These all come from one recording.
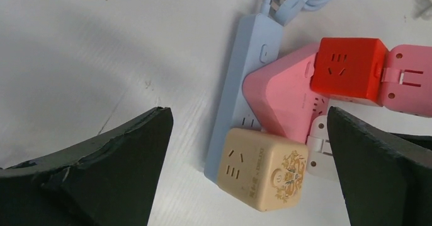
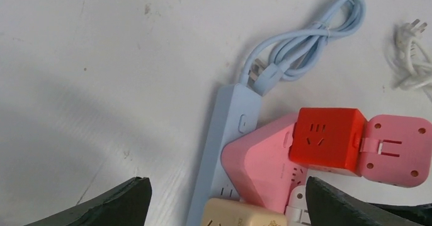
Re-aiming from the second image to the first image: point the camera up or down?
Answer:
down
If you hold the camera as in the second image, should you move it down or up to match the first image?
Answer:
down
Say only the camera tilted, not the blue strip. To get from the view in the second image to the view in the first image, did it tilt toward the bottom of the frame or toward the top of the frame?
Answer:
toward the bottom of the frame
